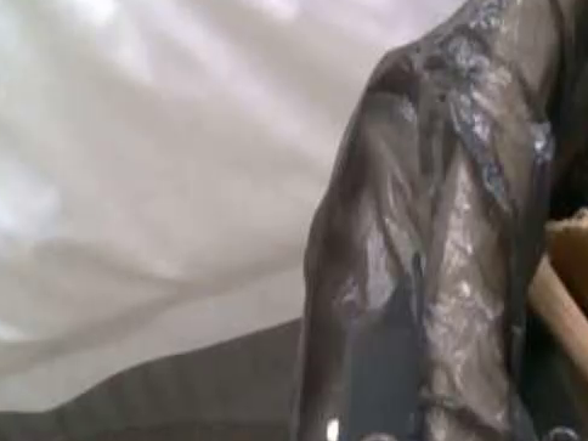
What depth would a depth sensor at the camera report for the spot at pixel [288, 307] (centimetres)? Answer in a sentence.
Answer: The distance between the lens and the spot at pixel [288, 307] is 35.8 centimetres.
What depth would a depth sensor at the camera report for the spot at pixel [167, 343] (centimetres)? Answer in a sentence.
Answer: The distance between the lens and the spot at pixel [167, 343] is 36.4 centimetres.
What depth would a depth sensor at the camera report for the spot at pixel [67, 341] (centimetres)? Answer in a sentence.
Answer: The distance between the lens and the spot at pixel [67, 341] is 35.1 centimetres.
